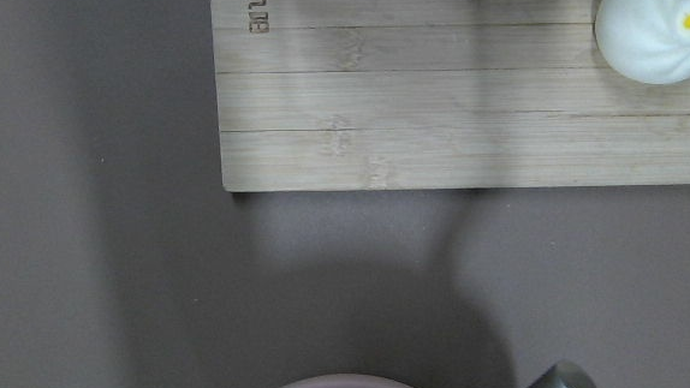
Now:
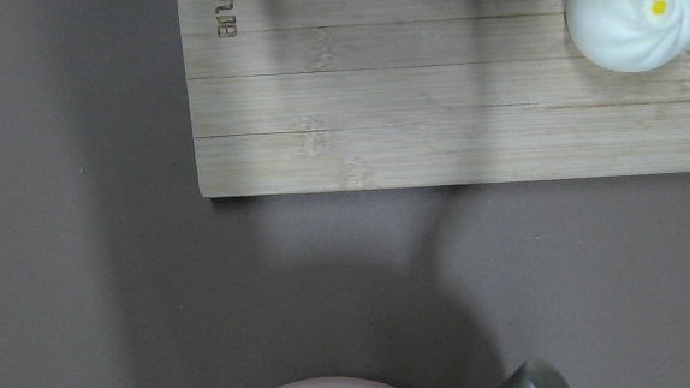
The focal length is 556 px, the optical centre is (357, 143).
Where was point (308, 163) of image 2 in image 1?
[332, 162]
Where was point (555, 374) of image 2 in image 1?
[584, 376]
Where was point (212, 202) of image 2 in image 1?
[233, 197]
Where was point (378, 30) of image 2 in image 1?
[408, 32]
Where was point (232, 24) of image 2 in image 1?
[264, 20]
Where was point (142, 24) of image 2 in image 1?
[173, 16]
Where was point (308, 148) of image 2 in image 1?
[333, 146]
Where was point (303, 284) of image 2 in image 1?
[320, 281]
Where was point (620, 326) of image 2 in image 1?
[631, 333]
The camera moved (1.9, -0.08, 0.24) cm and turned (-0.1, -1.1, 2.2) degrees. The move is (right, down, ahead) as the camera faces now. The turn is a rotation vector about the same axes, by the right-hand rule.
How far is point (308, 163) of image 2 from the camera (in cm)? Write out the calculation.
Match in image 1: (332, 162)
Lens distortion: small
Without the rotation = (332, 162) rotated by (0.1, 1.1, -2.2) degrees = (343, 162)
Disparity in x = 343 - 308 = 35 px
Pixels from centre = 343 - 357 = -14 px
Depth = (focal length · move right - pixels from centre · move ahead) / disparity = (556 · 1.9 - (-14) · 0.24) / 35 = (1056.4 - (-3.36)) / 35 = 1059.76 / 35 = 30.3 cm
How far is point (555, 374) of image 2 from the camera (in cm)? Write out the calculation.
Match in image 1: (584, 376)
Lens distortion: small
Without the rotation = (584, 376) rotated by (0.1, 1.1, -2.2) degrees = (605, 368)
Disparity in x = 605 - 555 = 50 px
Pixels from centre = 605 - 357 = 248 px
Depth = (focal length · move right - pixels from centre · move ahead) / disparity = (556 · 1.9 - 248 · 0.24) / 50 = (1056.4 - 59.52) / 50 = 996.88 / 50 = 19.9 cm
